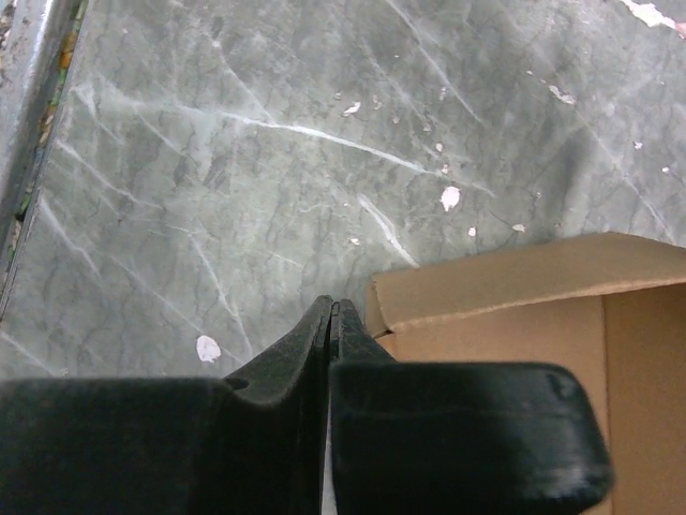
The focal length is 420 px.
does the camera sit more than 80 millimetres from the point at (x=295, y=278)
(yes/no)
yes
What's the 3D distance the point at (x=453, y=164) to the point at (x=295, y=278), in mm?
70 millimetres
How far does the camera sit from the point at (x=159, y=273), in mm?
152 millimetres
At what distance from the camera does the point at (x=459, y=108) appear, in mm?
146 millimetres
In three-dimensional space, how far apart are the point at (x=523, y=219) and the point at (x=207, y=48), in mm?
125 millimetres
